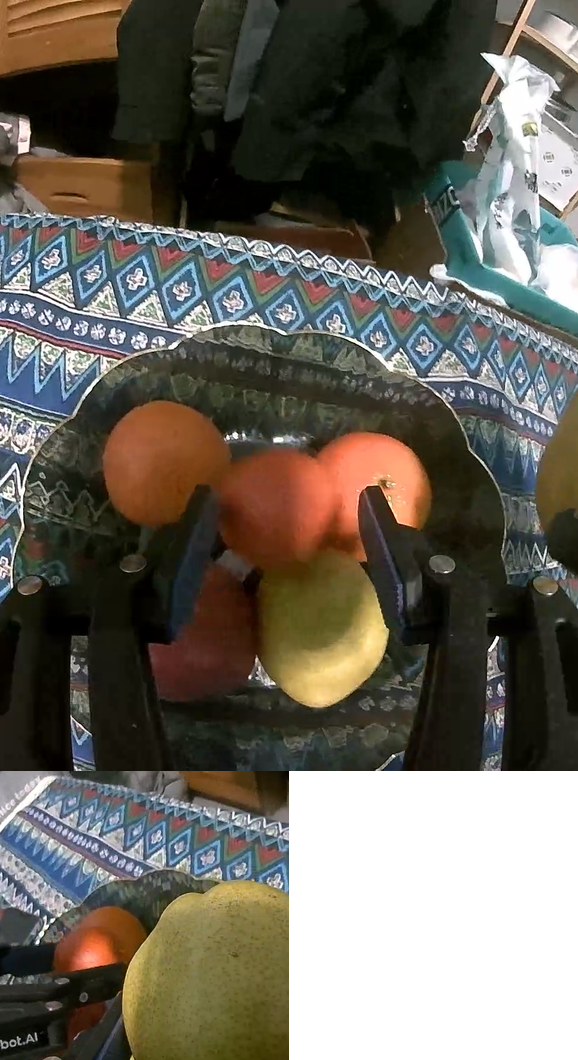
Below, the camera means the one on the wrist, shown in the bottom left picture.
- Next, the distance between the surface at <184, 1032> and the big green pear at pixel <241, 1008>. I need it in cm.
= 1.5
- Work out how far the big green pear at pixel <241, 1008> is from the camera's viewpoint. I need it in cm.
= 7.1
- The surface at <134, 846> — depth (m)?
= 0.375
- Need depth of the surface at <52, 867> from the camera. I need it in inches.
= 16.7
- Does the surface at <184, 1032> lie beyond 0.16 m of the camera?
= no
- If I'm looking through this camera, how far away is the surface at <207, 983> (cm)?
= 7.5
